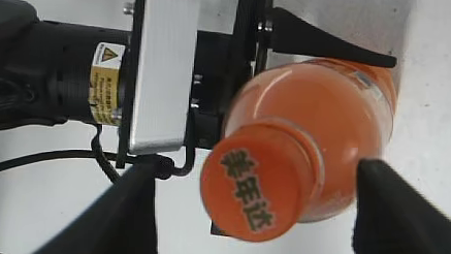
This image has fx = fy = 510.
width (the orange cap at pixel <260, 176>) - 1.3 in
